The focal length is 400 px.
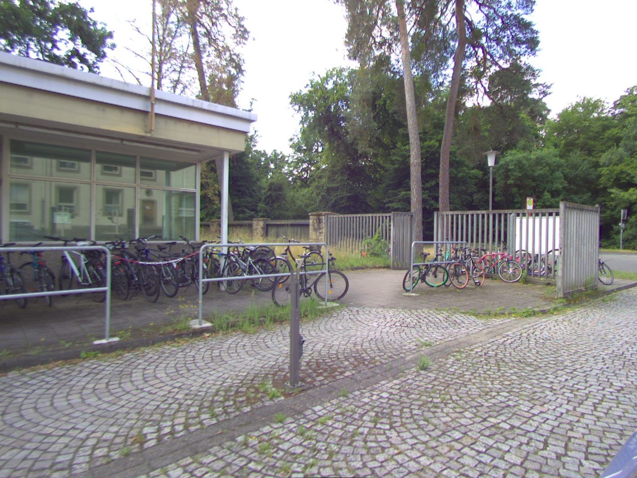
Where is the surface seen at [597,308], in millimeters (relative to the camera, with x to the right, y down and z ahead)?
(5845, 1408, 8077)

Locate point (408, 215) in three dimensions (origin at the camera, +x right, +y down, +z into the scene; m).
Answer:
(3.50, -0.89, 15.23)

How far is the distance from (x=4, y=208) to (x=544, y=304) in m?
10.9

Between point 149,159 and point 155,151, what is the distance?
2.58 ft

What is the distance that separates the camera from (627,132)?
143ft

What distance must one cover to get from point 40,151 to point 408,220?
11.6 metres

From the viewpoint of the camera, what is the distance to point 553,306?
7.86 metres

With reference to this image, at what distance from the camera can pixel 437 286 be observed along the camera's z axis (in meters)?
9.77

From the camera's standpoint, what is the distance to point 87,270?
24.4ft

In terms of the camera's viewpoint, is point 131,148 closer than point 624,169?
Yes

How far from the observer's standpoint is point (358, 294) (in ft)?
28.1

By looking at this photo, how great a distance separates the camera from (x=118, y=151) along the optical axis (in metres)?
9.13

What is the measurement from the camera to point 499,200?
1915 inches

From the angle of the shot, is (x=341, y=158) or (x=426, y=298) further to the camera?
(x=341, y=158)

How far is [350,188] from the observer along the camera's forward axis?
43.4 m

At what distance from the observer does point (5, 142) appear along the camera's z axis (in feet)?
25.6

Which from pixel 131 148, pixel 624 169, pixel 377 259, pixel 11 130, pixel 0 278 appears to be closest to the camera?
pixel 0 278

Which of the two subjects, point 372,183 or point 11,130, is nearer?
point 11,130

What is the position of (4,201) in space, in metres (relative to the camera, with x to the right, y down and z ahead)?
(-6.03, -0.69, 7.83)

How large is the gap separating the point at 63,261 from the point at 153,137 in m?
2.82

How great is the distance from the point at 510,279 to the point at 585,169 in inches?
1682

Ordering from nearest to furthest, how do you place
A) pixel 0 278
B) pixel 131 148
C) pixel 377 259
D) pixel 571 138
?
pixel 0 278 < pixel 131 148 < pixel 377 259 < pixel 571 138

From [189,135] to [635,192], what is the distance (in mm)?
48152
